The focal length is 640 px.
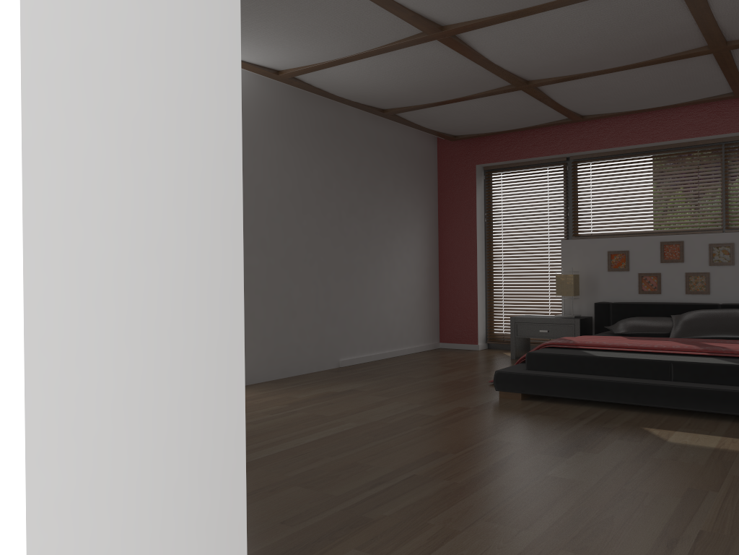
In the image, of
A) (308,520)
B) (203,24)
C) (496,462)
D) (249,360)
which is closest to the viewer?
(203,24)

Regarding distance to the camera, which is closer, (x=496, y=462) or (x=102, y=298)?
(x=102, y=298)

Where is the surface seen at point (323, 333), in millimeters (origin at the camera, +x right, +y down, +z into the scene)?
(-417, 509, 5822)

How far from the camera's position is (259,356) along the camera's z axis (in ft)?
17.0

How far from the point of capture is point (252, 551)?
1960 mm

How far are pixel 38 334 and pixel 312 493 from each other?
2.19 m

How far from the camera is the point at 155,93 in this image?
20.4 inches

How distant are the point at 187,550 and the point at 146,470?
0.09 meters

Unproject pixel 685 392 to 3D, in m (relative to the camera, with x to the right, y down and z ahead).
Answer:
(1.82, 0.66, 3.69)

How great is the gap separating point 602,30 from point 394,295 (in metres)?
3.52

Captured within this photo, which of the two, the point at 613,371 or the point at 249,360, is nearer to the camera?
the point at 613,371

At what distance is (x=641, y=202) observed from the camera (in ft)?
21.2

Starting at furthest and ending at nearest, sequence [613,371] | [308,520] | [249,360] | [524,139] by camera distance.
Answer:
[524,139], [249,360], [613,371], [308,520]

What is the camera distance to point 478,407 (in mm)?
4070

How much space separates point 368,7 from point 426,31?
1.69ft

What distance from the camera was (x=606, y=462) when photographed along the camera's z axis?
9.33ft

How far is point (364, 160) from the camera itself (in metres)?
6.37

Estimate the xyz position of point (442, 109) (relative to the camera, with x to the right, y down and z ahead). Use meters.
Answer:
(0.67, -1.53, 5.82)

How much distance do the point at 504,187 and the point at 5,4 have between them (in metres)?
7.16

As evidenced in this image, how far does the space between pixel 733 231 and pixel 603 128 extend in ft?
5.14

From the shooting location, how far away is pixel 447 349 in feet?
24.3

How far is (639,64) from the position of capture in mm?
4659

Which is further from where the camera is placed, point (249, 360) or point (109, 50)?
point (249, 360)
